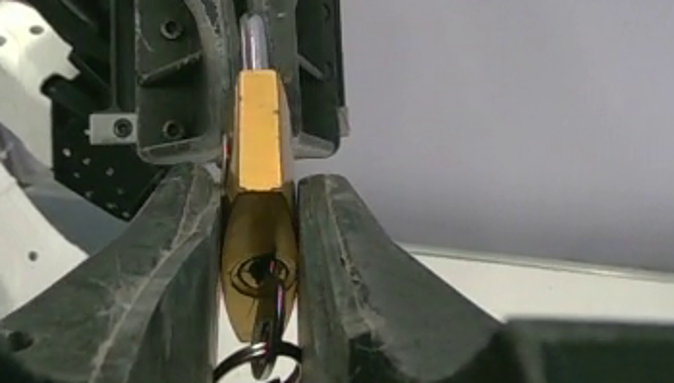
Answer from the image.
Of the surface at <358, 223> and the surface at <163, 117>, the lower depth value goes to the surface at <358, 223>.
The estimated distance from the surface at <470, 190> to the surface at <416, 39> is 16.3 cm.
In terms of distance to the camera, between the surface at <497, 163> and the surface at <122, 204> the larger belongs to the surface at <497, 163>.
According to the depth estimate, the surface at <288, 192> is 13.3 cm from the camera.
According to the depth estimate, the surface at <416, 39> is 69.4 cm from the camera.
